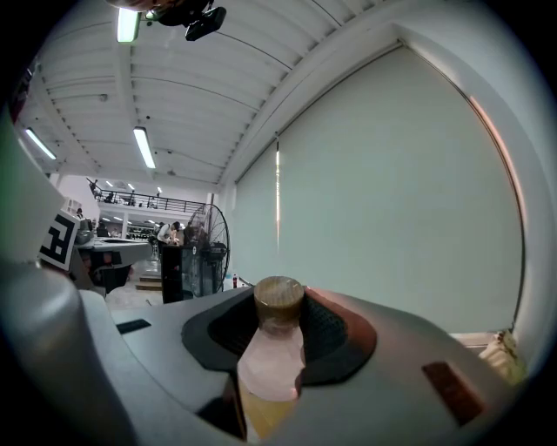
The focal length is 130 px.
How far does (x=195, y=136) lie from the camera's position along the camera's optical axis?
187.9 centimetres

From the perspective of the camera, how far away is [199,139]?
1981 mm

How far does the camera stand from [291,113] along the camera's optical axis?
1343 mm

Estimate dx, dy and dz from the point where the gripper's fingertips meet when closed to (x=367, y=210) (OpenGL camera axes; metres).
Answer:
(0.526, 0.119, -0.586)

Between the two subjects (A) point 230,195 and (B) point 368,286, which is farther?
(A) point 230,195

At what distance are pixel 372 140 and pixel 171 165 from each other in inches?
151.32

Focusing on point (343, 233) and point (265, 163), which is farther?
point (265, 163)

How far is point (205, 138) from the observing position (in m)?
1.966

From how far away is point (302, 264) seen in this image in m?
1.072

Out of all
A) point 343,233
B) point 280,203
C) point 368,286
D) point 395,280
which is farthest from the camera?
point 280,203

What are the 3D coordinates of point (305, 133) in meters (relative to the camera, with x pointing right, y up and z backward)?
(0.261, 0.916, -1.211)

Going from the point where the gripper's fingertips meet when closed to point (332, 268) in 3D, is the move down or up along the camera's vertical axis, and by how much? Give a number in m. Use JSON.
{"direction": "down", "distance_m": 0.271}

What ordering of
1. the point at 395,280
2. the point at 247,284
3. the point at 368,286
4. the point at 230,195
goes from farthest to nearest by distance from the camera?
the point at 230,195, the point at 247,284, the point at 368,286, the point at 395,280

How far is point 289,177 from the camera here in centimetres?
135.5

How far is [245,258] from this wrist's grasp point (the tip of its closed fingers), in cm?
214.7

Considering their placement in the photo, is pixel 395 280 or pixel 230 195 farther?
pixel 230 195

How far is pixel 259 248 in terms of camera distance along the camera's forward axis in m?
1.721

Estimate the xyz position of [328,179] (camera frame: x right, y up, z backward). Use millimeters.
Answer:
(371, 325, -945)

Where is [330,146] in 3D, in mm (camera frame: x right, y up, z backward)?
(408, 607, -946)

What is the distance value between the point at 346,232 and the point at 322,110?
117.7 cm

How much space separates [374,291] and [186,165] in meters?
3.900

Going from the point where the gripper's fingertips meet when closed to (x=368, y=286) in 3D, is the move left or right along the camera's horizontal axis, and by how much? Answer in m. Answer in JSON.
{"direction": "right", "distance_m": 0.512}

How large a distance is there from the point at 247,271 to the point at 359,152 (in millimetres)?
2061

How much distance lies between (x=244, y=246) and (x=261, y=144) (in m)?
1.699

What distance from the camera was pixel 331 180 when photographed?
0.925m

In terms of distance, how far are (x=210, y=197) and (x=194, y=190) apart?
471.8cm

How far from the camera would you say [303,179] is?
117.5 centimetres
